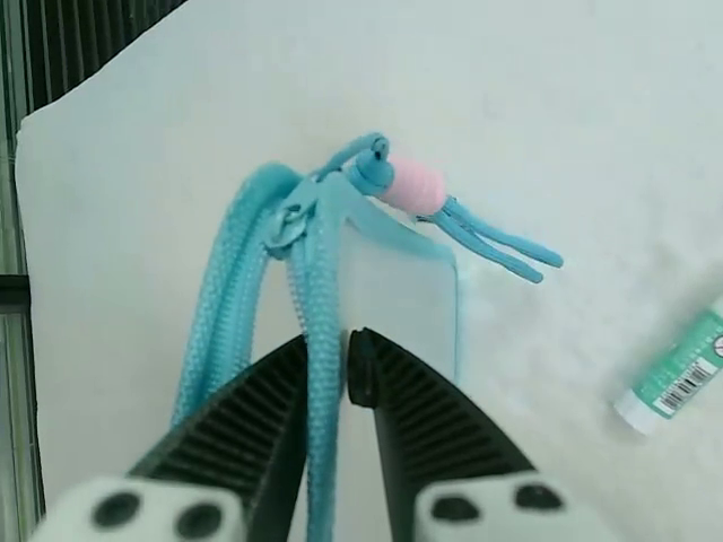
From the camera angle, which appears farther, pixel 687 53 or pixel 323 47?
pixel 323 47

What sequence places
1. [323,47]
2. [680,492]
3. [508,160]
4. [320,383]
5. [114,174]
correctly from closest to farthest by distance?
[320,383] < [680,492] < [508,160] < [323,47] < [114,174]

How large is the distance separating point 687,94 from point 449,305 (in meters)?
0.16

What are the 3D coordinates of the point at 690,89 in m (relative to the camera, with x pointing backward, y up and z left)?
(-0.242, 0.086, -0.151)

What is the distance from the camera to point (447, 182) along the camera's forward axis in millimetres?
309

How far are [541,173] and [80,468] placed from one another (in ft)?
1.78

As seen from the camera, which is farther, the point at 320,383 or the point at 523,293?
the point at 523,293

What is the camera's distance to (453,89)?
31.3 cm

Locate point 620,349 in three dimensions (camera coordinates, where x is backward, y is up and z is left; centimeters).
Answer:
(-25.2, -3.9, -12.2)

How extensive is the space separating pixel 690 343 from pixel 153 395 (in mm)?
426

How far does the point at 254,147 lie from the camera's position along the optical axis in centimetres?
40.9

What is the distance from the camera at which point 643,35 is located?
0.26m

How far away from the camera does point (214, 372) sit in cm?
12.5

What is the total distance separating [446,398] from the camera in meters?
0.11

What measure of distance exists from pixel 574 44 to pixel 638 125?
5.9 cm

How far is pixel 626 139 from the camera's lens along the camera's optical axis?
25.7 centimetres

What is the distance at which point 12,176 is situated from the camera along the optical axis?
0.67m

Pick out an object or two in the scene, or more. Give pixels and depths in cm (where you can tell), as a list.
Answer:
- translucent pouch [401,294]
- white table [588,102]: 26.8 cm
- green-and-white glue stick [676,378]: 23.0 cm
